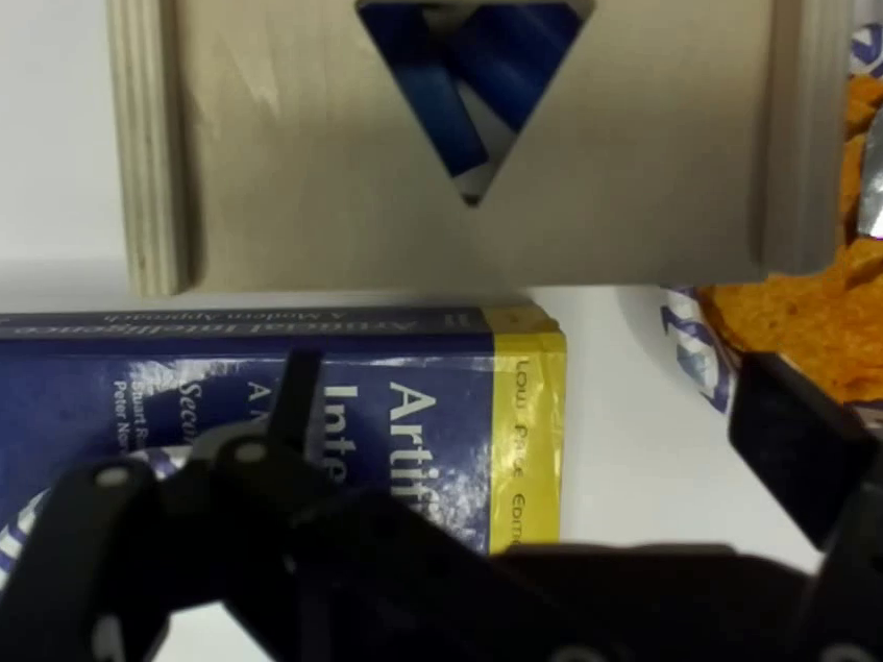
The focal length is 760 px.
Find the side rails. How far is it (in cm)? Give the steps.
Pixel: (148, 98)
Edge pixels: (113, 105), (182, 99)
Size in pixels = √((182 − 113)² + (105 − 99)²) = 69 px
True size ≈ 1.3 cm
Distance = focal length × true size ÷ size in pixels = 760 × 1.3 ÷ 69 = 14.3 cm
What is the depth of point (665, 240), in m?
0.162
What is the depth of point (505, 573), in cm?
8.2
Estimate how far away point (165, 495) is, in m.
0.112
